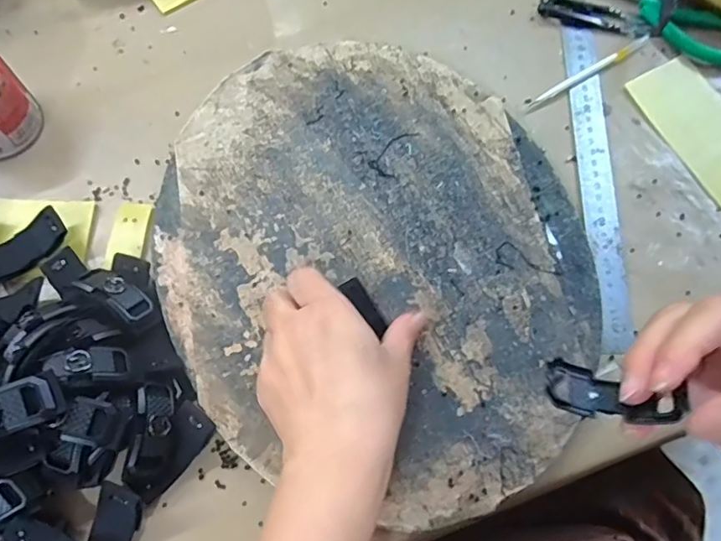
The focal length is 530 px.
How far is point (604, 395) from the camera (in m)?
0.228
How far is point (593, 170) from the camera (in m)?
0.398
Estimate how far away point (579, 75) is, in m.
0.421
